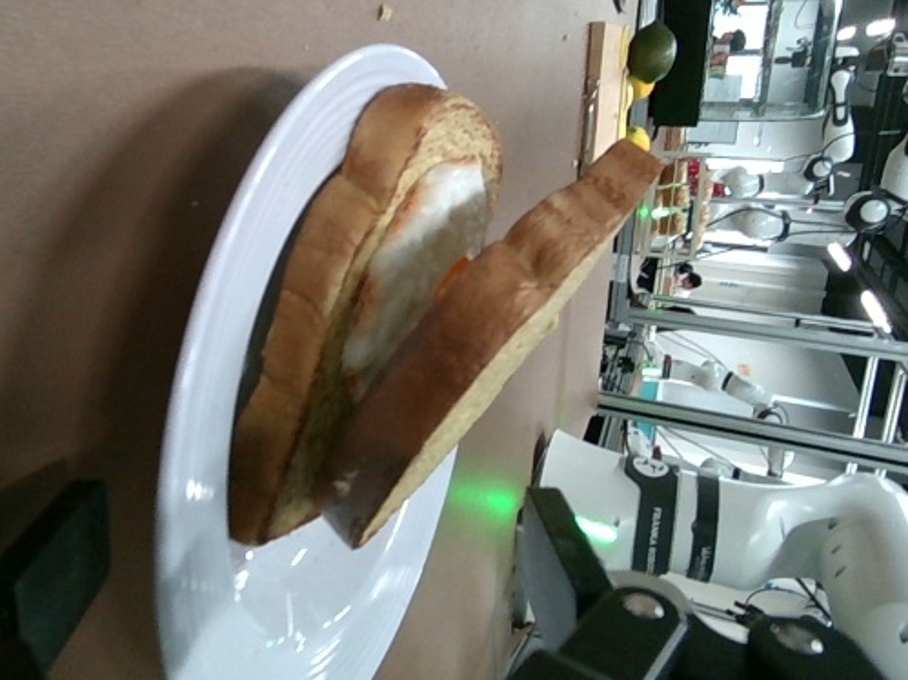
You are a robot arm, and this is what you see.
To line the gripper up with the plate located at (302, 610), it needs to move 0.009 meters to the left.
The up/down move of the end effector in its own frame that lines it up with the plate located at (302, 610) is 0.053 meters down.
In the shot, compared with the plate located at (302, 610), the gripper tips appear higher.
